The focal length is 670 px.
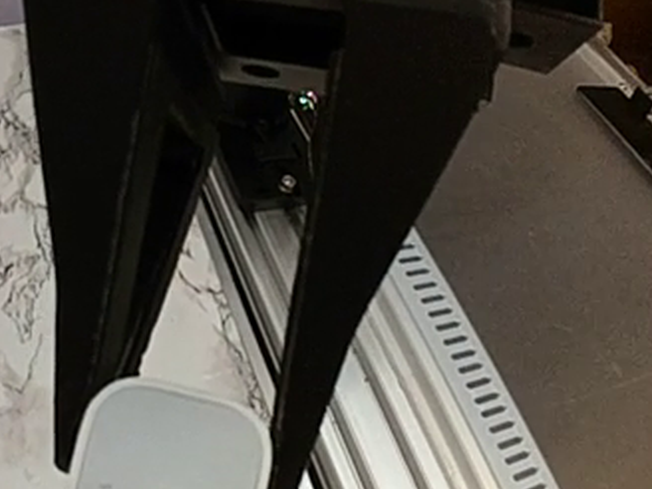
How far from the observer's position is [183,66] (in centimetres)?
9.8

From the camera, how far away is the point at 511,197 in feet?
1.74

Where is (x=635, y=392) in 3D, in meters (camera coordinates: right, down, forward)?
(0.217, 0.099, 0.428)

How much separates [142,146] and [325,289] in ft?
0.10

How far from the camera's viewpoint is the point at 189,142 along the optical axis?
12.1cm

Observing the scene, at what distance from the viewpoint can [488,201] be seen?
51.8 cm

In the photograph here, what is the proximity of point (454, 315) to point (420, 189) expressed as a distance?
356mm

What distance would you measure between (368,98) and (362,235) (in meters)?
0.02

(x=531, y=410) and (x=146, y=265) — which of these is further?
(x=531, y=410)

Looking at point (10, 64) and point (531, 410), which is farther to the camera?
point (10, 64)

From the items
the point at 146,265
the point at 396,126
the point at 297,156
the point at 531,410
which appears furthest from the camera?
the point at 297,156

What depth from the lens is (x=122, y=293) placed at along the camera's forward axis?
0.307 feet

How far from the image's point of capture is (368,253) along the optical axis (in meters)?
0.09

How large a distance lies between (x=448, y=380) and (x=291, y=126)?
22.1 centimetres

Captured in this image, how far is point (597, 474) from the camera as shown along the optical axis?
0.38m

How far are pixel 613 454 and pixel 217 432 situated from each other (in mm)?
377

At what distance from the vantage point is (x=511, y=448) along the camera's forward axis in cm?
37.4

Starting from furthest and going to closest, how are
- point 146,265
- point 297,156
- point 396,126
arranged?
point 297,156 → point 146,265 → point 396,126

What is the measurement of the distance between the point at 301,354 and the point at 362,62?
0.133 feet

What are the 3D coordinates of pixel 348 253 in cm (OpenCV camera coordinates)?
(0.3, 0.1, 8.8)

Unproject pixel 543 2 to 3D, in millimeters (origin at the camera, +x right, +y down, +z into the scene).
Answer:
(34, -36, 95)

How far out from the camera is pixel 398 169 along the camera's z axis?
0.08 metres
